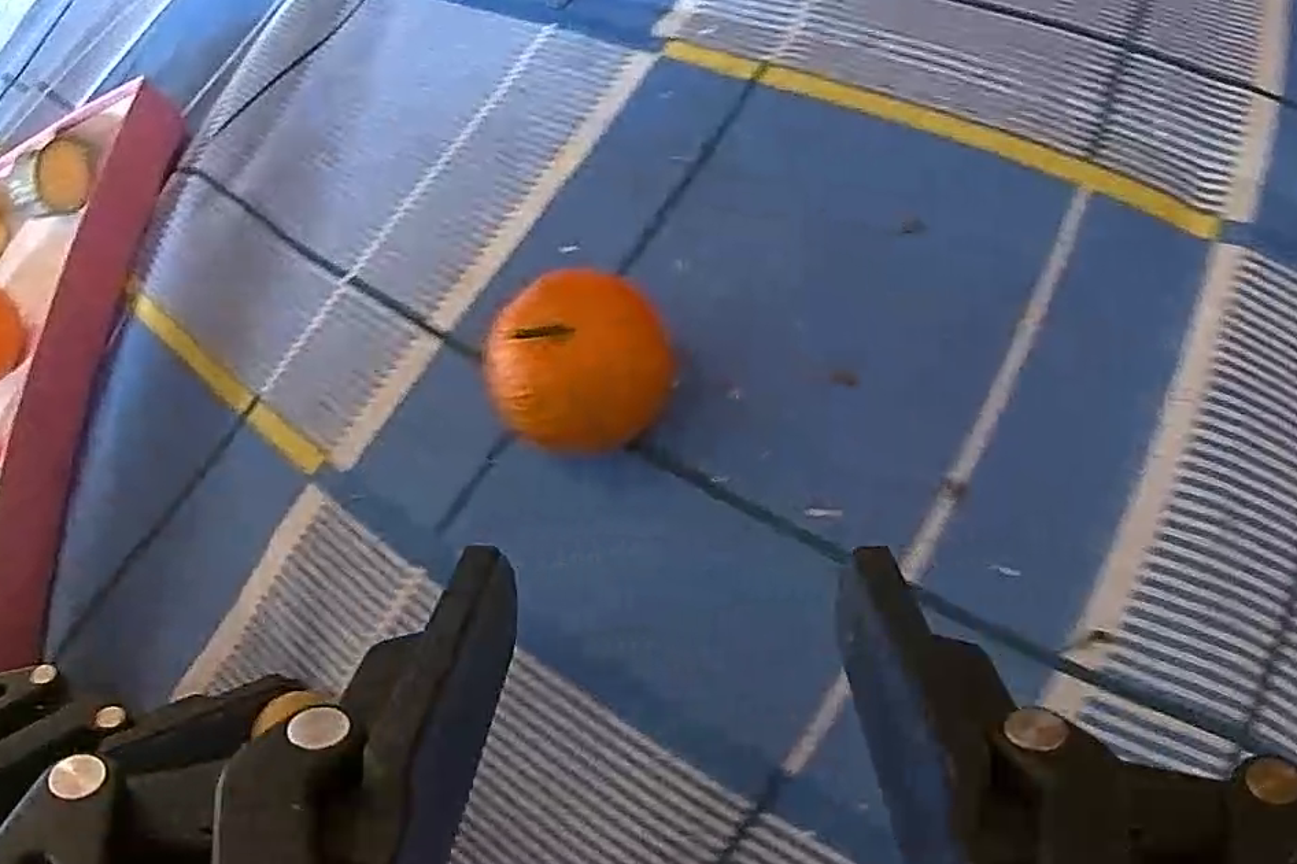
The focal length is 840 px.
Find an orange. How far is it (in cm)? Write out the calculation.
Position in the image: (580, 361)
Edges: (481, 361), (679, 361)
Span in pixels = 679 - 481 = 198 px
Physical span ≈ 4.2 cm
Distance from the camera = focal length · physical span / span in pixels = 840 · 4.2 / 198 = 17.8 cm
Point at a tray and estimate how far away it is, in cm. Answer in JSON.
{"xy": [77, 317], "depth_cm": 24.2}
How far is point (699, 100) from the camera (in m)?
0.234
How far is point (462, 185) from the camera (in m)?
0.242
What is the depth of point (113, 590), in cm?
19.4
